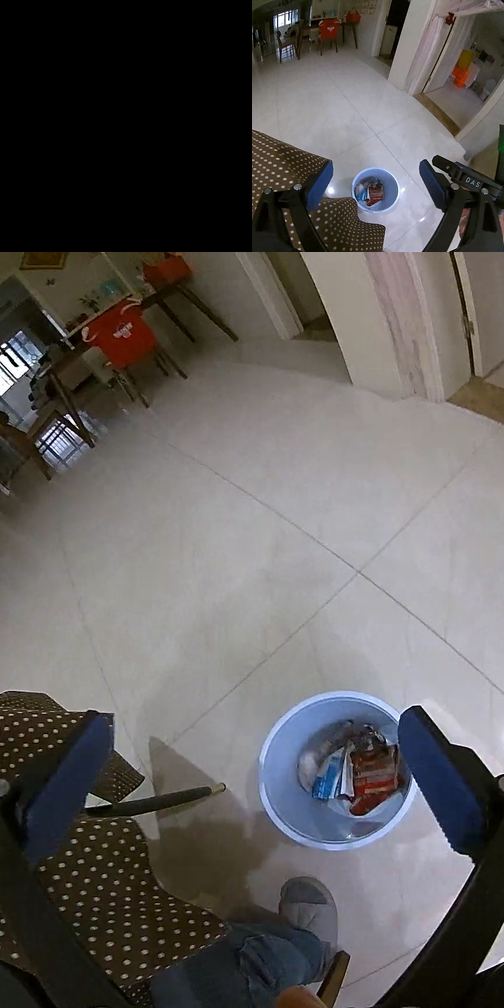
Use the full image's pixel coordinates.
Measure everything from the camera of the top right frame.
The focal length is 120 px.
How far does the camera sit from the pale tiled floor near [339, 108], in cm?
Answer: 121.9 centimetres
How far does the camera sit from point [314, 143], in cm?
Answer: 91.2 centimetres
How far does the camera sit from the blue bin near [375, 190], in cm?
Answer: 69.0 centimetres
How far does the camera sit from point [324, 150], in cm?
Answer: 90.1 centimetres
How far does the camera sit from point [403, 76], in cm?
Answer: 158.4 centimetres
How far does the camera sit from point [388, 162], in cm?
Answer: 96.5 centimetres
